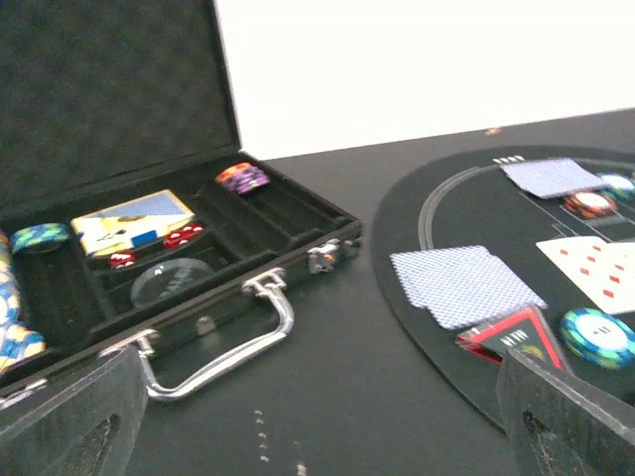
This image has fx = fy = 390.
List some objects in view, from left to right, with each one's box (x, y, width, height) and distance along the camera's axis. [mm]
1. black poker case: [0, 0, 361, 416], 362 mm
2. blue poker chip: [0, 283, 20, 41], 264 mm
3. blue poker chip: [0, 321, 15, 36], 227 mm
4. blue poker chip: [10, 223, 60, 31], 315 mm
5. blue poker chip: [12, 331, 33, 29], 230 mm
6. playing card deck: [70, 189, 124, 68], 348 mm
7. red dice: [109, 251, 26, 19], 310 mm
8. red dice: [164, 223, 39, 26], 337 mm
9. black poker mat: [371, 146, 264, 283], 417 mm
10. playing card: [390, 246, 101, 61], 321 mm
11. playing card deck: [391, 246, 156, 84], 302 mm
12. red black card: [455, 306, 117, 67], 257 mm
13. playing card: [501, 159, 109, 39], 436 mm
14. playing card deck: [536, 236, 99, 78], 312 mm
15. playing card: [536, 236, 69, 39], 332 mm
16. blue poker chip: [561, 308, 74, 62], 244 mm

